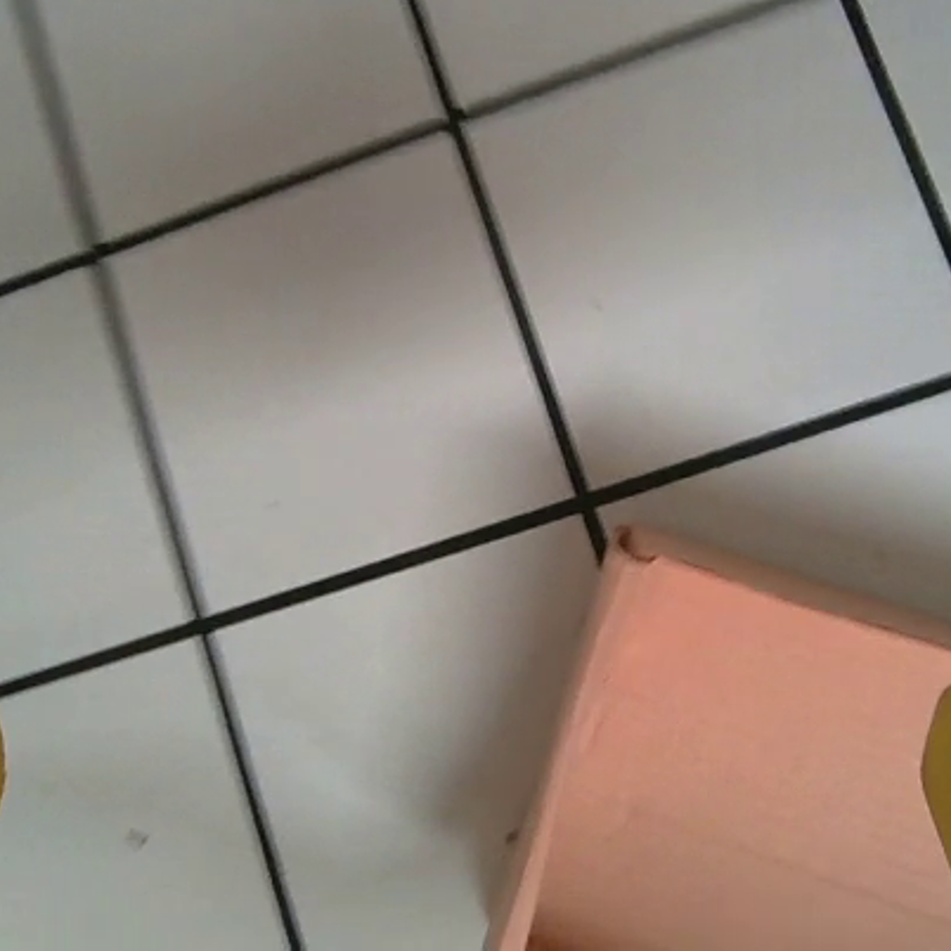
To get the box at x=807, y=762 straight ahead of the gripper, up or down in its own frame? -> Down
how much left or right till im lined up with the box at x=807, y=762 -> Right: 8.0 cm
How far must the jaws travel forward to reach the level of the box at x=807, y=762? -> 8.4 cm
